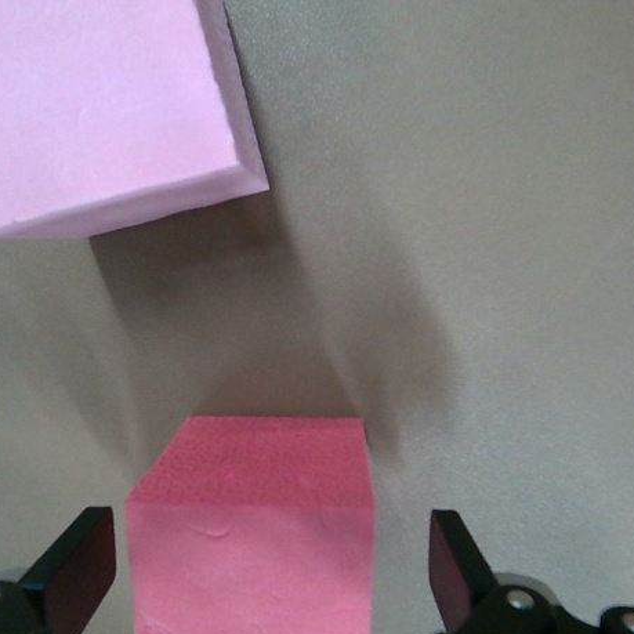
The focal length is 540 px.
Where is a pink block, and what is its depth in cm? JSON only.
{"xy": [250, 518], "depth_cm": 12.3}
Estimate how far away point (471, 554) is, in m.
0.125
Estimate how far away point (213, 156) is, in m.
0.109
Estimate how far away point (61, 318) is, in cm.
18.0
